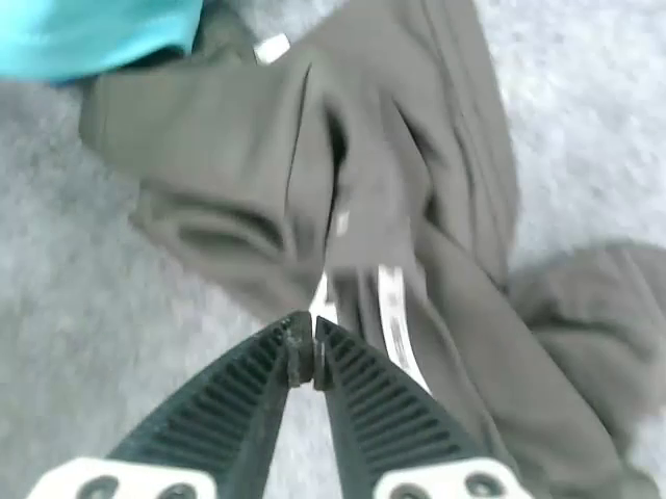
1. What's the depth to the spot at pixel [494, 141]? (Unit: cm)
Estimated at 20.3 centimetres.
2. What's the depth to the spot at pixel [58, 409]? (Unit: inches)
It's about 8.0 inches away.
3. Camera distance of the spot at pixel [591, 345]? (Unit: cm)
The depth is 21.6 centimetres.
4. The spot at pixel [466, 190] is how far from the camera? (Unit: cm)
I'd estimate 20.1 centimetres.
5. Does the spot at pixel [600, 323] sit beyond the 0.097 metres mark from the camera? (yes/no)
yes
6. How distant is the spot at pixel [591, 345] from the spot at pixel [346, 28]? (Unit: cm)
~17.6 centimetres
